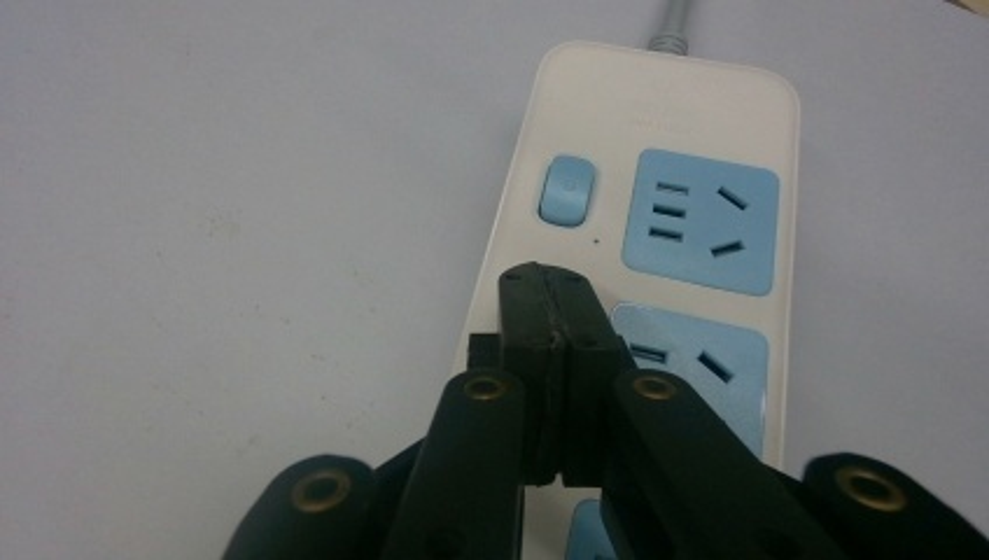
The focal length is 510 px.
Operator: Tell me how far into the scene the blue socket sits, measured from the camera.
Robot: Depth: 11.9 cm.
Operator: How wide should I open the fingers to get around the blue socket?
Robot: I'd put it at 3.3 cm.
